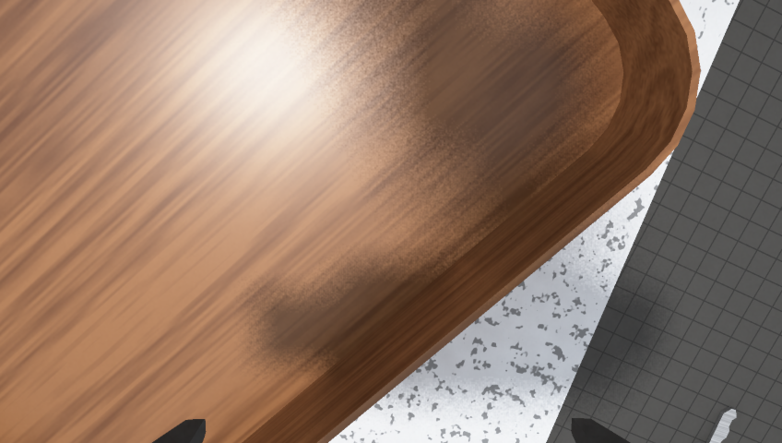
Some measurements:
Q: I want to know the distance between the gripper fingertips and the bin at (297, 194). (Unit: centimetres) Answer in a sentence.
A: The gap between the jaw tips and the bin is about 10.8 cm.
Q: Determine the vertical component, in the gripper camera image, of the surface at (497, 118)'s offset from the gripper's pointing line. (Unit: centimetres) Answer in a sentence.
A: Viewed through the wrist-mounted camera, the surface at (497, 118) is displaced vertically from the gripper's boresight by 6.9 cm up.
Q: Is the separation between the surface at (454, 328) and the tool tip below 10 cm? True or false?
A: true
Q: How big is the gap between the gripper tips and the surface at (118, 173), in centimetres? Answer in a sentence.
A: The distance separating the surface at (118, 173) from the fingertips is 14.3 cm.
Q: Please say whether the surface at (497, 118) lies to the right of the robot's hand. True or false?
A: true
